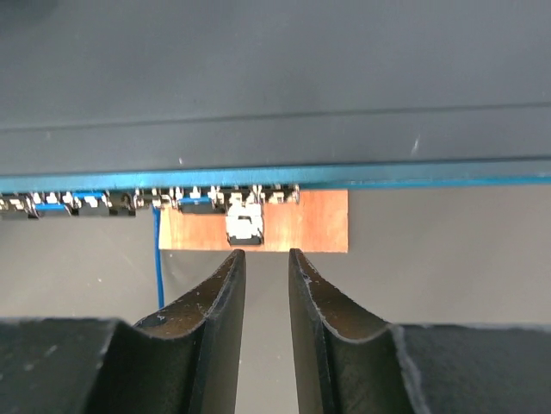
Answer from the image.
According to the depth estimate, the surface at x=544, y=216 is 0.392 meters from the camera.
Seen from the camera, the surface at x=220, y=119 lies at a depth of 0.107 meters.
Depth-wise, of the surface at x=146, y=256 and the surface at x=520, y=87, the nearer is the surface at x=520, y=87.
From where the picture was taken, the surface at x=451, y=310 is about 0.387 meters away.
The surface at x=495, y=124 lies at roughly 0.100 meters from the camera.
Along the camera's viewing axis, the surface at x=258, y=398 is 0.384 meters out.
